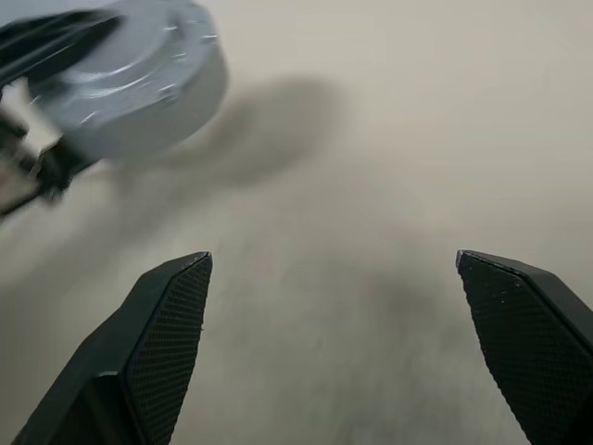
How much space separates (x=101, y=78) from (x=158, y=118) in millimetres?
25

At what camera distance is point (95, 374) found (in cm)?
5.5

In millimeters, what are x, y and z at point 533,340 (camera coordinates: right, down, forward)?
(47, 23, 70)

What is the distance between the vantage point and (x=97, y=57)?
0.13m

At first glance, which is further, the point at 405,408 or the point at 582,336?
the point at 405,408

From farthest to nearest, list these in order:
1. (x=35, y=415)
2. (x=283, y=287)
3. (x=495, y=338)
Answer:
(x=283, y=287) > (x=495, y=338) > (x=35, y=415)

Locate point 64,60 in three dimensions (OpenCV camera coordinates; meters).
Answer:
(-0.082, -0.059, 0.131)

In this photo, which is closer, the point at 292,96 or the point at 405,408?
the point at 405,408

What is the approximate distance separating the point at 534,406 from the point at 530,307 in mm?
19

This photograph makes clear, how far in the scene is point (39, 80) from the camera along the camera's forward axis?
0.13 metres

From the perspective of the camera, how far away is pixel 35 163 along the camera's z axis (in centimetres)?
15.9

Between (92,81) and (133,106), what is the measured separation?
2.0 cm

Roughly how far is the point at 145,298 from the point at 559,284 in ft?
0.27

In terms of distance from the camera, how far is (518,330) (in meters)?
0.07

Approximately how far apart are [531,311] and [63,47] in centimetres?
16.2

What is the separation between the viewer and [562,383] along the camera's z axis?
62 millimetres

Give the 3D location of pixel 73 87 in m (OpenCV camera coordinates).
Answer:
(-0.079, -0.049, 0.132)

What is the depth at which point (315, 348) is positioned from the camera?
12.9 centimetres

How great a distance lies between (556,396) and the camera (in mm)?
64

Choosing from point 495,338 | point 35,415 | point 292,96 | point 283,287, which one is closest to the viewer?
point 35,415

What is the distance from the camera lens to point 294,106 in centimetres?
22.7

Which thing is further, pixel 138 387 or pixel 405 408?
pixel 405 408

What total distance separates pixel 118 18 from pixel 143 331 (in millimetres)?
130
